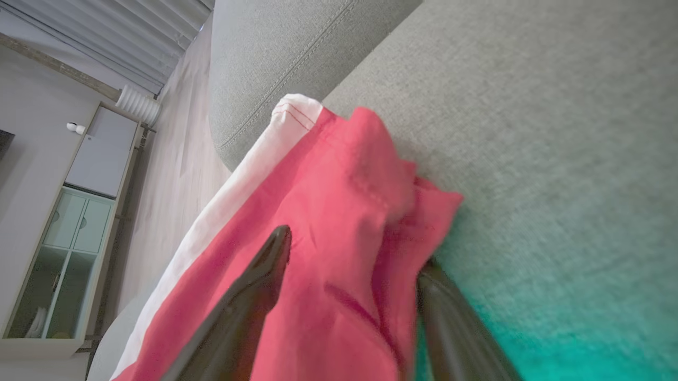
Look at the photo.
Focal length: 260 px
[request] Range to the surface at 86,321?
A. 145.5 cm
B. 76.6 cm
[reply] A
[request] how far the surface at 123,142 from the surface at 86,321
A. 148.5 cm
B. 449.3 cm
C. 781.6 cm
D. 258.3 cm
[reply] A
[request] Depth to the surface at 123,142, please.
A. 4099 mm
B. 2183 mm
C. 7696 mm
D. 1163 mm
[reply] B
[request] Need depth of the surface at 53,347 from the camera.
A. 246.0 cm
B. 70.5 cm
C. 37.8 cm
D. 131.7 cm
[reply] D
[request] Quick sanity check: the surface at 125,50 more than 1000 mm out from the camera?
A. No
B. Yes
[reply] B
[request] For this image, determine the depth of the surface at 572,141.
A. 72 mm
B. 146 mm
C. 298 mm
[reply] A
